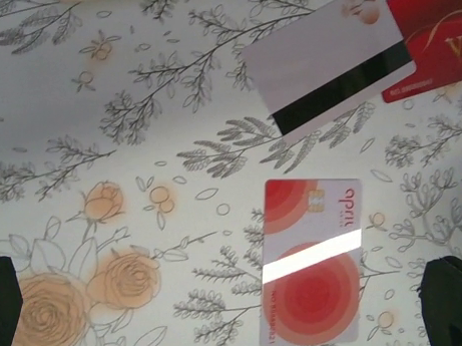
Operator: Which way does the pale VIP card at (313, 207) slide in the picture if it's pulled toward the red VIP card at (446, 16), left or right?
Robot: Right.
Operator: Suppose a bug flipped the camera feed horizontally. Would the red VIP card at (446, 16) then show up to the left or right of the pale VIP card at (313, 207)?
Robot: Left.
